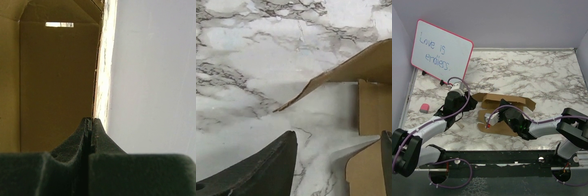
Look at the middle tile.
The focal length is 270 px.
Estimate the distance between the camera and the surface at 253,101. Measure in cm. Round it.
20
Give me the depth of the surface at 374,117. Measure in cm. Round it.
23
Guess how far the surface at 273,154 is from the lens. Measure in cm. Round it.
11
How far is it from the surface at 371,38 over to the surface at 374,117 in cm? Round it.
7
